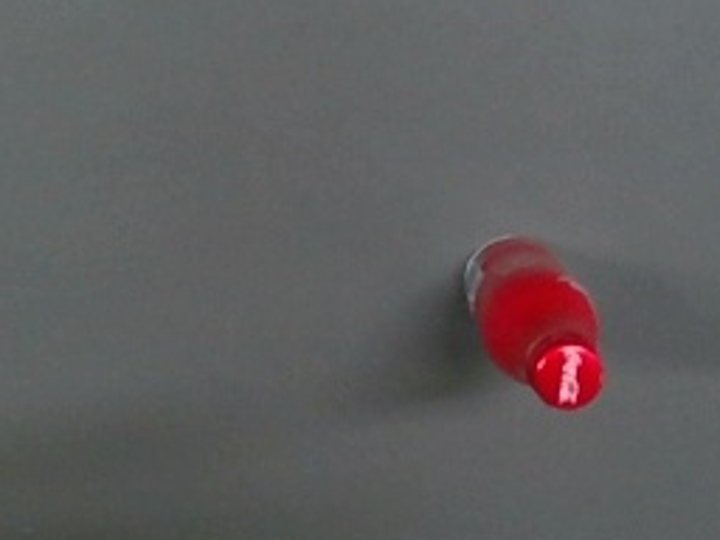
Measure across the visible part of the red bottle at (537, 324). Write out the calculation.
Actual span ≈ 5.4 cm
Edges: (481, 343), (595, 305)
Span in the image = √((595 - 481)² + (343 - 305)²) = 120 px
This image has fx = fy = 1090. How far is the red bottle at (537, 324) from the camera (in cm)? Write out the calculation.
Distance = focal length × actual span / span in the image = 1090 × 5.4 / 120 = 49.0 cm
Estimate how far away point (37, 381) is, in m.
0.603
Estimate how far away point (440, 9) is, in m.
0.579
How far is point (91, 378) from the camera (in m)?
0.604
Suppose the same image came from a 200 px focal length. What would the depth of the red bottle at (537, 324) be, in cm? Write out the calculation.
Distance = focal length × actual span / span in the image = 200 × 5.4 / 120 = 9.0 cm
